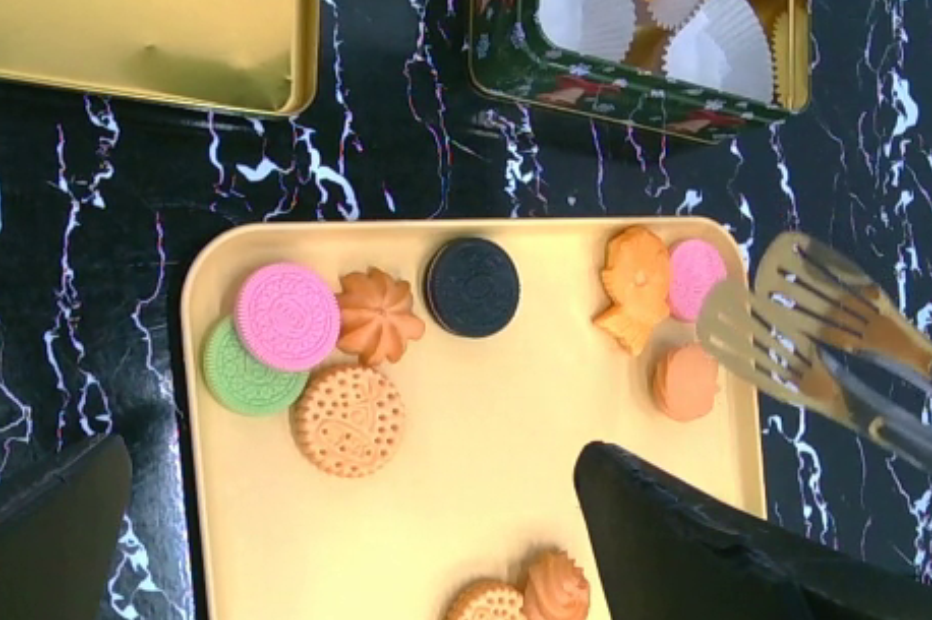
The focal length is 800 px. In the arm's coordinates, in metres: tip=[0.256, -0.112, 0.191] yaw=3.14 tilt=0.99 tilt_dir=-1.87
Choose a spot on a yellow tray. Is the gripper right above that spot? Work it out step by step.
Yellow tray: at (334, 576)
Where the gripper would land: (168, 426)
Gap right in the image ~ 0.072 m
Gap up in the image ~ -0.064 m
Image right, in the arm's axes = (cos(yaw), sin(yaw)) = (cos(3.14), sin(3.14)) = (-1.000, 0.002)
Image up, in the arm's axes = (-sin(yaw), cos(yaw)) = (-0.002, -1.000)
Move = gap right * image right + gap up * image up = 0.072 * (-1.000, 0.002) + (-0.064) * (-0.002, -1.000) = (-0.072, 0.064) m
Goal = tip + move = (0.256, -0.112) + (-0.072, 0.064) = (0.184, -0.048) m
Length of the move = sqrt((-0.072)**2 + 0.064**2) = 0.096 m
Lined up (within 0.02 m)? 0.096 >= 0.02, so no
